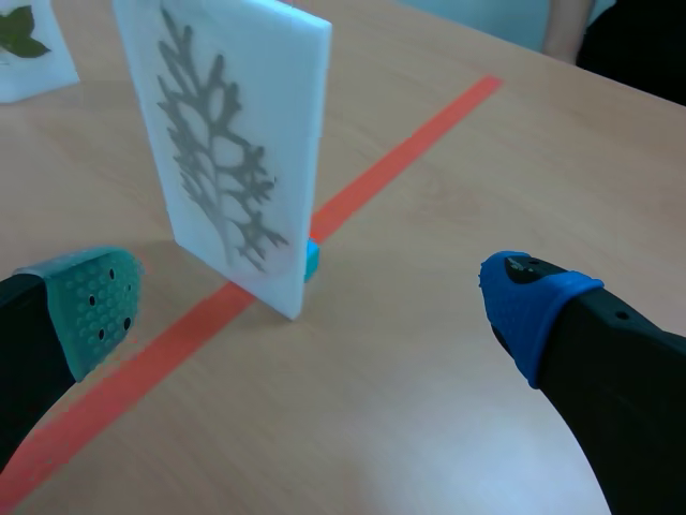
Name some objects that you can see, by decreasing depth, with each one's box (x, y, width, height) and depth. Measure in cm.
- white card with leaf: [0, 0, 79, 103], 32.1 cm
- small blue block: [304, 239, 15, 43], 23.7 cm
- red tape strip: [0, 76, 501, 438], 17.5 cm
- white card with leaf: [114, 0, 217, 319], 14.5 cm

